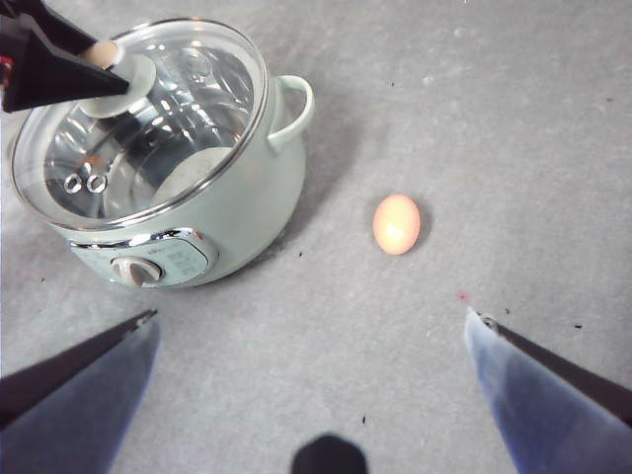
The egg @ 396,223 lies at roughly 39.3 centimeters from the camera.
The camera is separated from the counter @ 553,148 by 43.2 centimeters.
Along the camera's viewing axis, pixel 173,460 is 37.4 centimeters out.
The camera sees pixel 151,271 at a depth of 37.4 centimeters.
